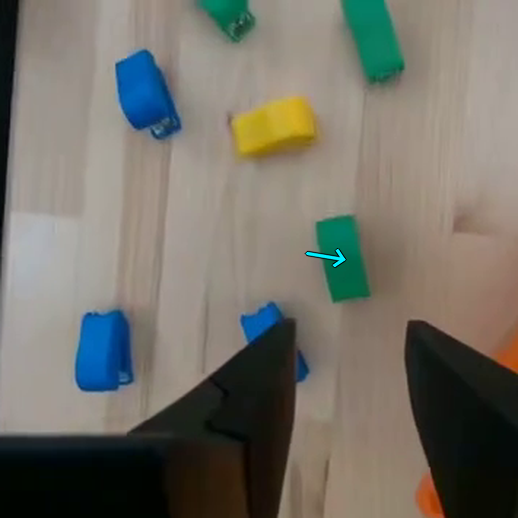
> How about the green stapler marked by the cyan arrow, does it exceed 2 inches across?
no
